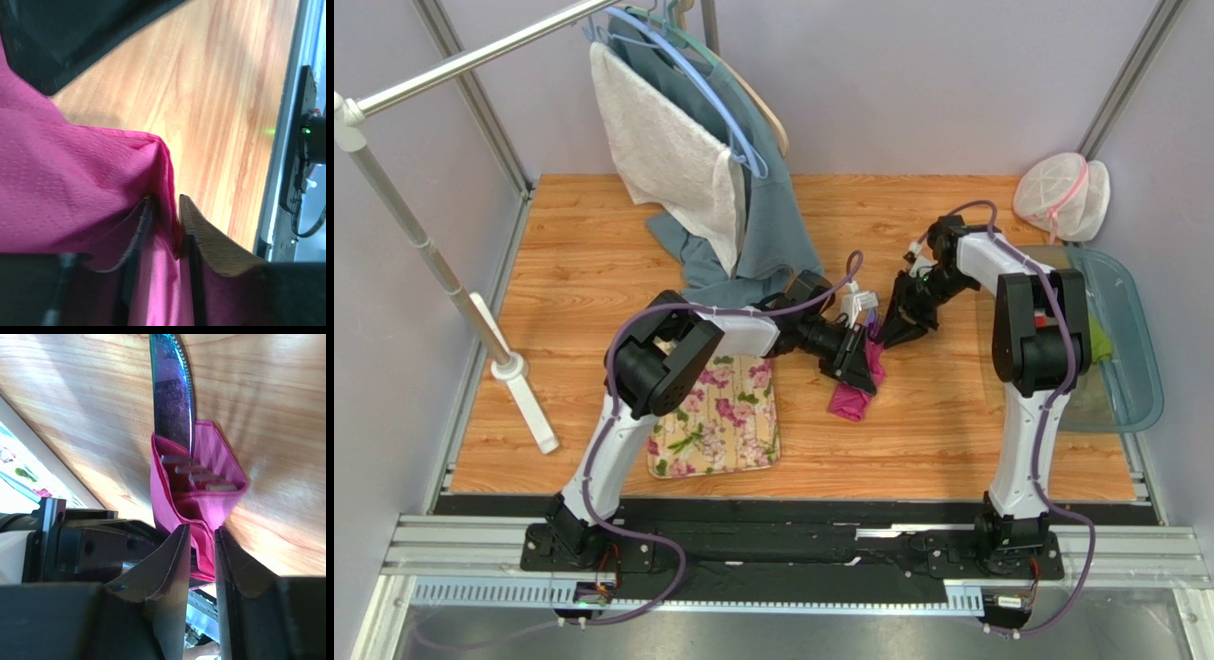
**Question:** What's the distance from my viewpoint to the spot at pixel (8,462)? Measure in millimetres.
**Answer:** Around 474mm

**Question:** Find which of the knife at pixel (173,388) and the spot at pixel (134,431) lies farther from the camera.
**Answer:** The spot at pixel (134,431)

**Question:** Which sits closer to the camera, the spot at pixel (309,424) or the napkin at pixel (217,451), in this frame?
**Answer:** The spot at pixel (309,424)

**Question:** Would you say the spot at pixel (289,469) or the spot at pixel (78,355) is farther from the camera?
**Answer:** The spot at pixel (78,355)

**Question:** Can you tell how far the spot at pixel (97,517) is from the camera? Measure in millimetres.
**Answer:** Around 222mm

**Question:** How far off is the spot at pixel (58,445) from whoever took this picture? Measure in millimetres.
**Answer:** Around 270mm

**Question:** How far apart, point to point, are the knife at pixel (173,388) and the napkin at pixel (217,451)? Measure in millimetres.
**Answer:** Around 31mm

